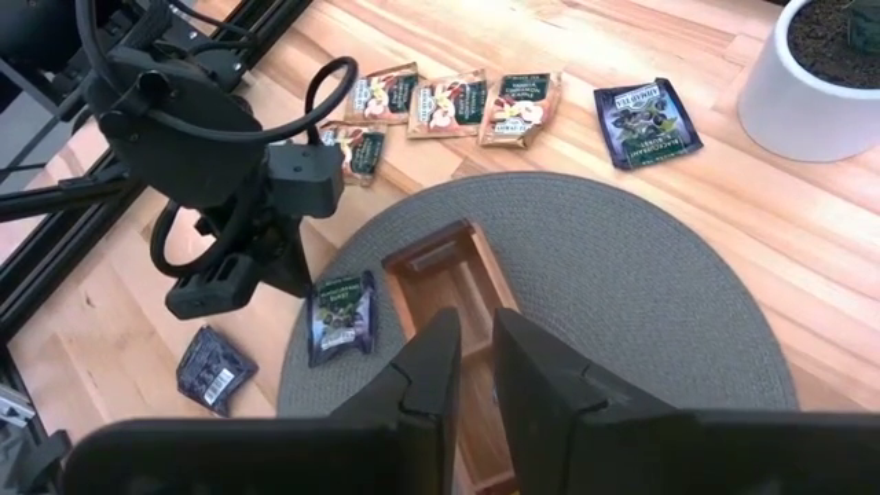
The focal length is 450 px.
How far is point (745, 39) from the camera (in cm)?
35.9
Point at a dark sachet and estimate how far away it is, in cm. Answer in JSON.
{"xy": [649, 131], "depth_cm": 35.5}
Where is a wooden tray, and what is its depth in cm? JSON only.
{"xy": [444, 274], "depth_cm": 35.5}
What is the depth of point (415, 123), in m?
0.426
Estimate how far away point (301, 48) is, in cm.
51.7
